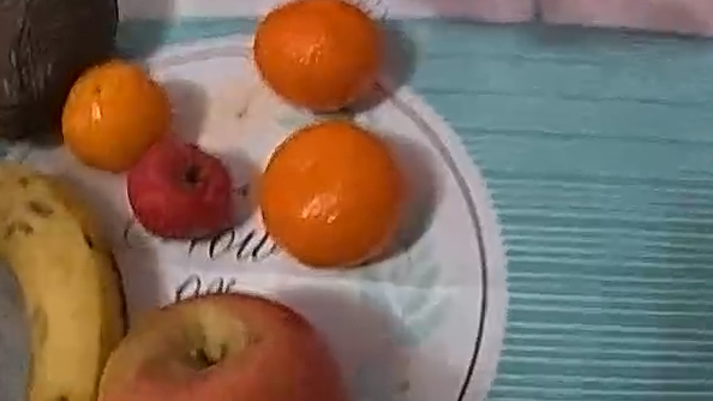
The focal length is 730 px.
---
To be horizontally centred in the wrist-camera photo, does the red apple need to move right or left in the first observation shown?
Right.
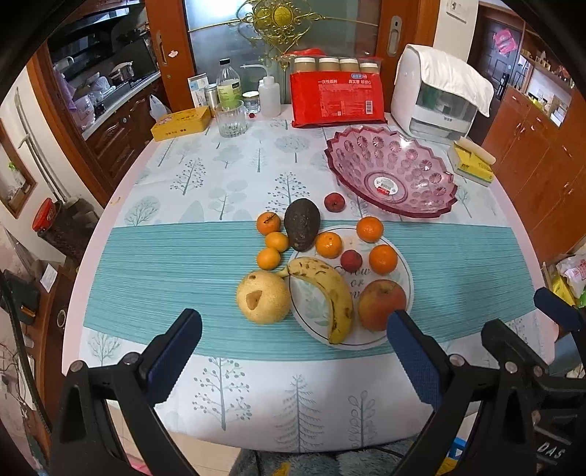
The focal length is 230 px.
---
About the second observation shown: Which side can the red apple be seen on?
Right.
